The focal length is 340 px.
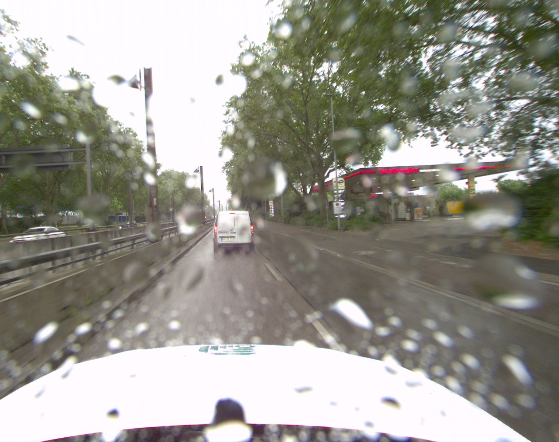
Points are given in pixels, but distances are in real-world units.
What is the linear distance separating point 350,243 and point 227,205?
6.81m

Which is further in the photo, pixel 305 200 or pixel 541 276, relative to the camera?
pixel 305 200

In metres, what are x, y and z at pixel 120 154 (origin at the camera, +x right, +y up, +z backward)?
(-20.01, 8.26, -40.26)

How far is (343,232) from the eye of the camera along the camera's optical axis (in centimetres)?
2464

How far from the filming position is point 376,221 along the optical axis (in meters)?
29.3

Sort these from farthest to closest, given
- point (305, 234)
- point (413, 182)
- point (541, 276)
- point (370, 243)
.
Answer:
point (413, 182) → point (305, 234) → point (370, 243) → point (541, 276)

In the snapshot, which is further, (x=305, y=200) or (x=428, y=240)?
(x=305, y=200)

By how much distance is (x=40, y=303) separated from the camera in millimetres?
3844

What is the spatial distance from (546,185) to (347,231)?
10928 mm

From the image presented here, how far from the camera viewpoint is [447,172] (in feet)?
135

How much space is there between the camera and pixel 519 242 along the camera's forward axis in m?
14.3

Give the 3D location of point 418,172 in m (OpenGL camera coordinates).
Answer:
(13.98, 4.98, -38.62)

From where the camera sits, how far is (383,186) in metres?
58.3

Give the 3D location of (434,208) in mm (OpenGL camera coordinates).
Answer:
(20475, 1802, -51259)

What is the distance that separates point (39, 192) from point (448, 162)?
2193 inches

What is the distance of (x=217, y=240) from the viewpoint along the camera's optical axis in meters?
13.4

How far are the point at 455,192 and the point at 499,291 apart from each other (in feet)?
244

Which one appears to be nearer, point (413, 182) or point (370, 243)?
point (370, 243)

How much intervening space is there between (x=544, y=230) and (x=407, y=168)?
24.7 metres

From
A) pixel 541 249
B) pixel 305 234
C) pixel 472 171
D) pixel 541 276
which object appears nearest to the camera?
pixel 541 276

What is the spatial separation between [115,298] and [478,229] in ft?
72.0

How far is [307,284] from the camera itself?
7.86 metres

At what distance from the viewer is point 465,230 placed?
22163mm
